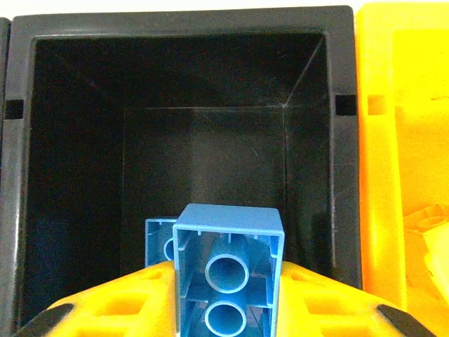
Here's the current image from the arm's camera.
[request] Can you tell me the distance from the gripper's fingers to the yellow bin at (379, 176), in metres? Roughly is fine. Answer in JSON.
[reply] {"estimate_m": 0.06}
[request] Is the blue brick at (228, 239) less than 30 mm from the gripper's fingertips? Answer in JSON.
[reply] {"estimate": true}
